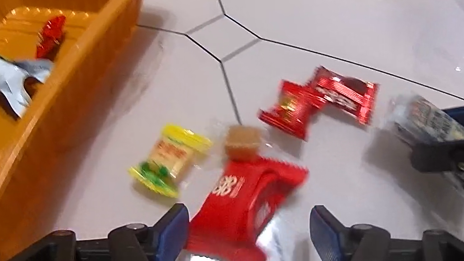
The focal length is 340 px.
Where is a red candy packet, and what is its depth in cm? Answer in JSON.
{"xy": [243, 201], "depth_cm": 15.7}
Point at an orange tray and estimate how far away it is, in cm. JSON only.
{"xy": [1, 4], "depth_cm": 25.8}
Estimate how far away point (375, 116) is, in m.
0.24
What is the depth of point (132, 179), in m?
0.19
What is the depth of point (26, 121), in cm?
13.0
